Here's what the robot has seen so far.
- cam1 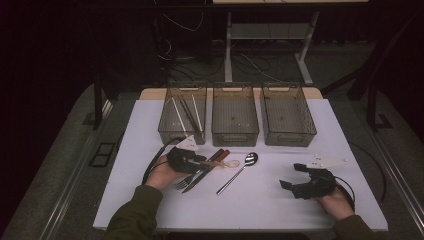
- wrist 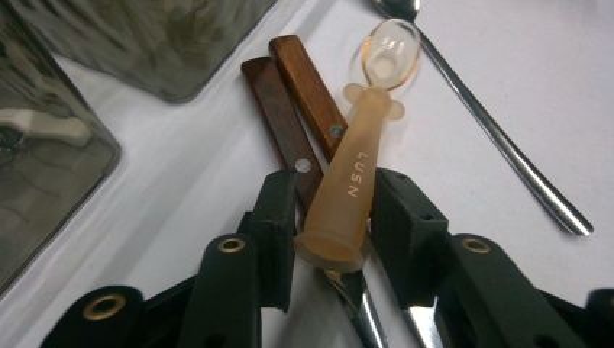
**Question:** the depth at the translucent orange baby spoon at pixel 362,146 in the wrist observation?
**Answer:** Depth: 3.7 in.

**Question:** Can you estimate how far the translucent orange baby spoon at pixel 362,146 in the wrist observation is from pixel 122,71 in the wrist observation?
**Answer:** I'd say 4.4 in.

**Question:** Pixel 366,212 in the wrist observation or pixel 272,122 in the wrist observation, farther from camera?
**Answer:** Pixel 272,122 in the wrist observation, by depth.

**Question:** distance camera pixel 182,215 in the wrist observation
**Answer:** Roughly 4.6 in from the viewpoint.

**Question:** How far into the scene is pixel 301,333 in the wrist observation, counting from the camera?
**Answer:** Roughly 4.0 in from the viewpoint.

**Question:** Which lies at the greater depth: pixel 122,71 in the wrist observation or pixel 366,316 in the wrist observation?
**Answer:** Probably pixel 122,71 in the wrist observation.

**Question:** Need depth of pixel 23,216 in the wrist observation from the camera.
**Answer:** Its depth is about 3.8 in.

